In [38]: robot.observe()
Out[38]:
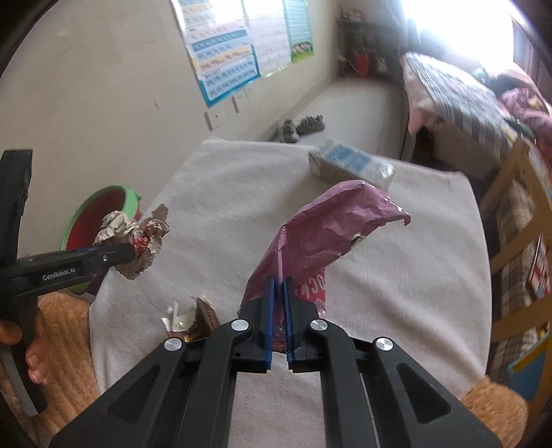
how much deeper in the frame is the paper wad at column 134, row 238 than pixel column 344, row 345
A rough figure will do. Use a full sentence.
Taking pixel column 344, row 345 as the reference, the paper wad at column 134, row 238 is farther away by 0.11 m.
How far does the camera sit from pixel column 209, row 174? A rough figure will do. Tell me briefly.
The depth of pixel column 209, row 174 is 0.34 m.
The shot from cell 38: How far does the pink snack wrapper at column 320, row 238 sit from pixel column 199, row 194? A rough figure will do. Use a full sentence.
Pixel column 199, row 194 and the pink snack wrapper at column 320, row 238 are 0.25 m apart.
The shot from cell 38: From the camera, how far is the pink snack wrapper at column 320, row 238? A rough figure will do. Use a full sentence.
Along the camera's viewing axis, the pink snack wrapper at column 320, row 238 is 0.12 m out.
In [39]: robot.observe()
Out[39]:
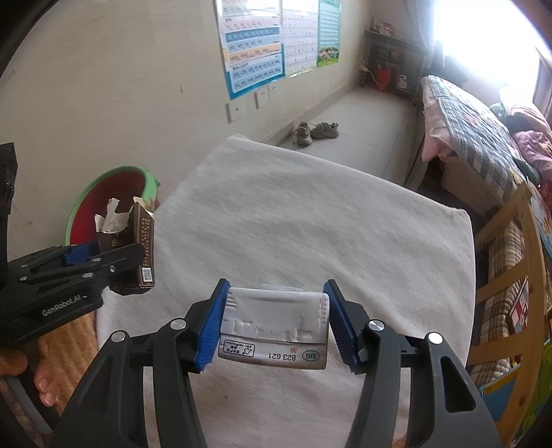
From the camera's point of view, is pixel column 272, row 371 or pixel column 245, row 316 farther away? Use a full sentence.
When pixel column 245, row 316 and pixel column 272, row 371 are compared by camera distance, the farther is pixel column 272, row 371.
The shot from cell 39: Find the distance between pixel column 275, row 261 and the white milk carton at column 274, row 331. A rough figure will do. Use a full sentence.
A string stretched from pixel column 275, row 261 to the white milk carton at column 274, row 331 would measure 0.18 m.
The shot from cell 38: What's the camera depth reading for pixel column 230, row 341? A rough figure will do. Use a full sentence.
The camera sees pixel column 230, row 341 at a depth of 0.07 m.
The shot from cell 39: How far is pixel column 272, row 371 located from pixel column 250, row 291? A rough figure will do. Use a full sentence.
The estimated distance from pixel column 250, row 291 to pixel column 272, row 371 is 0.15 m.
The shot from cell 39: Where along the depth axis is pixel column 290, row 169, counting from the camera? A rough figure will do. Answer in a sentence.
The distance from the camera to pixel column 290, row 169 comes out to 0.35 m.
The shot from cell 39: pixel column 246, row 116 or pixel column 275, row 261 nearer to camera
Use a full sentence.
Of the two, pixel column 246, row 116 and pixel column 275, row 261, the one nearest the camera is pixel column 275, row 261.
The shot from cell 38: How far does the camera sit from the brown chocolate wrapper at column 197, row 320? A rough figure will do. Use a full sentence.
From where the picture was taken, the brown chocolate wrapper at column 197, row 320 is about 0.19 m away.
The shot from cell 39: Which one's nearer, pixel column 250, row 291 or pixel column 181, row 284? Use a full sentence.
From the camera's viewpoint, the closer of pixel column 250, row 291 and pixel column 181, row 284 is pixel column 250, row 291.
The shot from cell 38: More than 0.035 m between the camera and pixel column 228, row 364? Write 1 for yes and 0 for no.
1
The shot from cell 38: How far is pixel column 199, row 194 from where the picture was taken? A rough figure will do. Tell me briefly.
The scene depth at pixel column 199, row 194 is 0.32 m.
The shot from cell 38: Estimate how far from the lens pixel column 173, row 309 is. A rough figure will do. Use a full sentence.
The range from the camera to pixel column 173, row 309 is 0.21 m.
